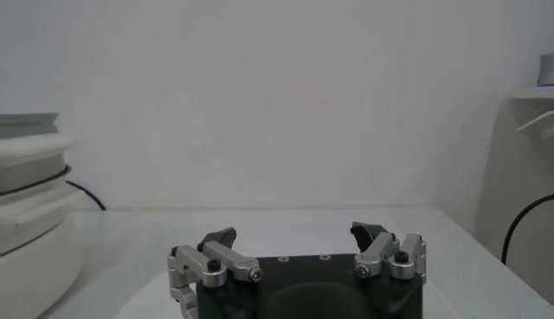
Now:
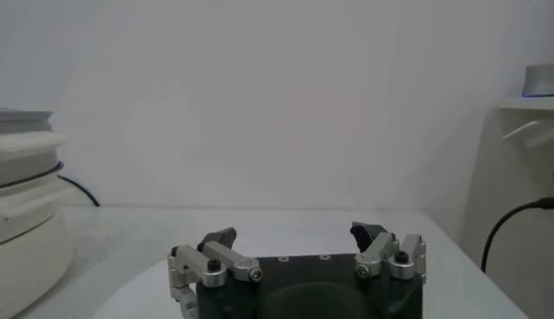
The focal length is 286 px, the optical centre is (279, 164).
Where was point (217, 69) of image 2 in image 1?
[222, 68]
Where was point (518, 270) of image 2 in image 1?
[537, 265]
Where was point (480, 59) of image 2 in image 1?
[492, 49]
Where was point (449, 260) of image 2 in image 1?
[468, 256]
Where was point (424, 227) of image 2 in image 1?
[438, 221]
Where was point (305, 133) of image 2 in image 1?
[314, 130]
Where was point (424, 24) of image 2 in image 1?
[433, 15]
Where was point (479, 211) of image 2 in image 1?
[494, 205]
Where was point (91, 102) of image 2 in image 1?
[95, 105]
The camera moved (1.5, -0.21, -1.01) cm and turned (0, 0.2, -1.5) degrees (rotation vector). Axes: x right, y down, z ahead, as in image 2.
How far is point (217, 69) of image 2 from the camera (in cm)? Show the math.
Match in image 1: (222, 68)
Lens distortion: small
Without the rotation = (222, 68) rotated by (0, -0.2, 1.5) degrees = (223, 66)
Shift in x = 223 - 217 = 6 px, too small to triangulate
Depth: about 54.4 cm
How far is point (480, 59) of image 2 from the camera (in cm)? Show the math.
Match in image 1: (492, 49)
Lens distortion: small
Without the rotation = (492, 49) rotated by (0, -0.2, 1.5) degrees = (493, 55)
Shift in x = 493 - 480 = 13 px
Pixels from centre = 493 - 279 = 214 px
Depth = (focal length * move right - pixels from centre * move ahead) / shift = (286 * 1.5 - 214 * (-1.01)) / 13 = (429 - (-216.14)) / 13 = 645.14 / 13 = 49.6 cm
